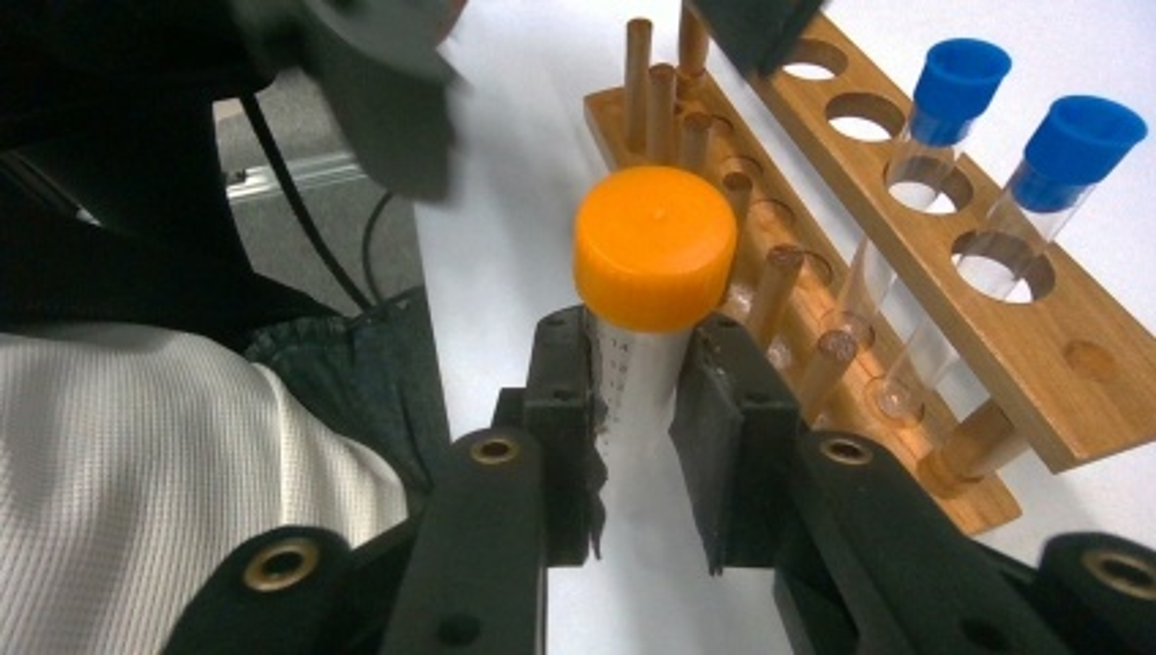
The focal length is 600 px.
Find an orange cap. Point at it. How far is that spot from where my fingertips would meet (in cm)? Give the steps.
Where the fingertips would meet: pixel (624, 361), depth ≈ 11.2 cm
Orange cap: pixel (655, 230), depth ≈ 6.1 cm
Forward = object depth - fingertip depth = 6.1 - 11.2 = -5.1 cm
Right of the fingertips ≈ -0.1 cm
Down from the fingertips ≈ -1.6 cm
Total distance = √(forward² + right² + down²) = √((-5.1)² + (-0.1)² + (-1.6)²) = 5.3 cm
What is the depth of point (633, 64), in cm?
23.2
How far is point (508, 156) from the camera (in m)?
0.298
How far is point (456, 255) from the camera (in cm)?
26.4
